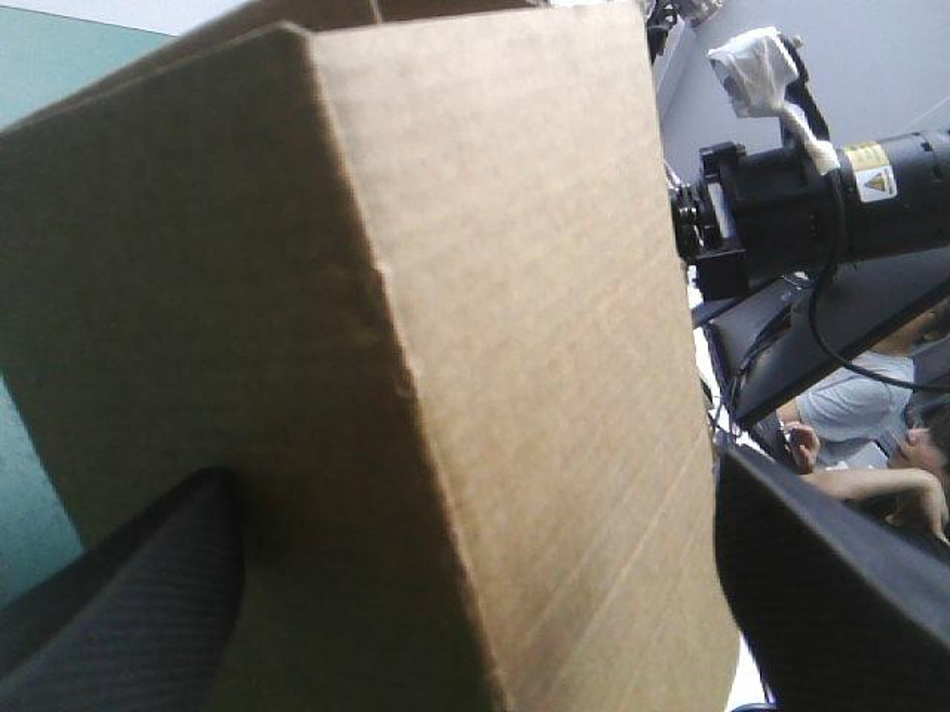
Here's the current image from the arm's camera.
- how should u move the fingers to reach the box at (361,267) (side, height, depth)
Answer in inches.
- 0.6 inches to the left, 1.8 inches up, 0.5 inches back
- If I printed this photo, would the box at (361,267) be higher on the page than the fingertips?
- yes
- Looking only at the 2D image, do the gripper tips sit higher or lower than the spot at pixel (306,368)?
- lower
